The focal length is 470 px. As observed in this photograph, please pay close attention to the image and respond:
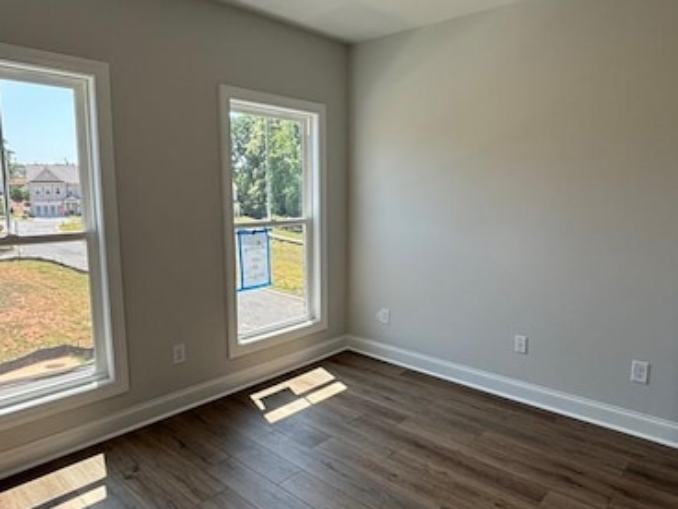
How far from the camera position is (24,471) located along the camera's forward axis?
97.6 inches

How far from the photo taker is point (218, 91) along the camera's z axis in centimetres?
310

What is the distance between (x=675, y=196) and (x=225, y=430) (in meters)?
2.90

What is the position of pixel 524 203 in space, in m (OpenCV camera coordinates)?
(1.24, -0.34, 3.12)

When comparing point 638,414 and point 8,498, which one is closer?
point 8,498

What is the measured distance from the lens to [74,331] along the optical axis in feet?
8.88

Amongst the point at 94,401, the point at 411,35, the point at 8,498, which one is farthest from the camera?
the point at 411,35

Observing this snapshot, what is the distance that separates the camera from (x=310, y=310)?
4.09 m

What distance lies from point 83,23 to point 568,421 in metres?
3.65

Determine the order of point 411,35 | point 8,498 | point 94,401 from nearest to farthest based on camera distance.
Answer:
1. point 8,498
2. point 94,401
3. point 411,35

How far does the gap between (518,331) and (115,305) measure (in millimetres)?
2593

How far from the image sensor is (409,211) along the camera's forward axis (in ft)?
12.3

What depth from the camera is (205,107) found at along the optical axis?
9.99 feet

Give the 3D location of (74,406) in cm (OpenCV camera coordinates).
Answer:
(-148, 85, 266)

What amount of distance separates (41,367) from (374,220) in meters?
2.55

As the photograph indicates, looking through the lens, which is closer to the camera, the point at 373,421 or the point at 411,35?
the point at 373,421

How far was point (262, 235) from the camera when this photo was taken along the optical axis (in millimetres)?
3637

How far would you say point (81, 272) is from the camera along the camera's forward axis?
2.70 m

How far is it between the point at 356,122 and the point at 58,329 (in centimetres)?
267

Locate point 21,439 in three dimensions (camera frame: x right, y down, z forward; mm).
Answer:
(-1653, 962, 2482)

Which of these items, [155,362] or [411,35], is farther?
[411,35]

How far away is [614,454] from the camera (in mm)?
2593

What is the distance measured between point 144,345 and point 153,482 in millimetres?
835
